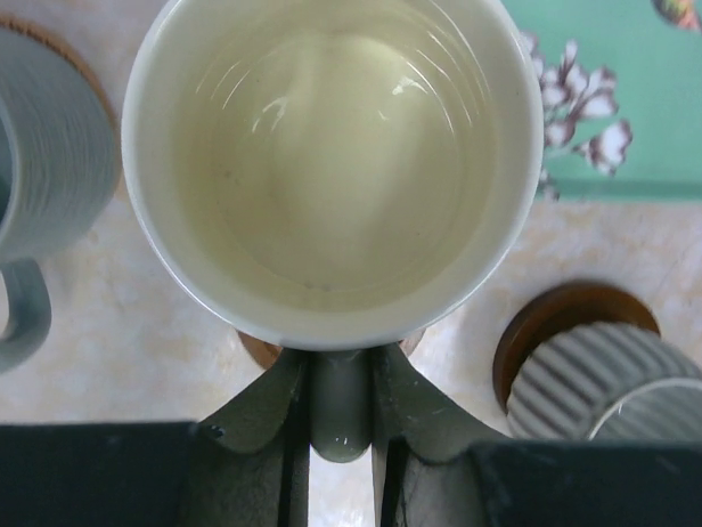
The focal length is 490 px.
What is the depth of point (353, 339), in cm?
11.2
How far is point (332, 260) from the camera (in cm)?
13.2
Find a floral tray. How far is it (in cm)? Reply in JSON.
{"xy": [679, 79], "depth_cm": 27.2}
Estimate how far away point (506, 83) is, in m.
0.108
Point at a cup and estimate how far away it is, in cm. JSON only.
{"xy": [331, 193], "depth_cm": 13.3}
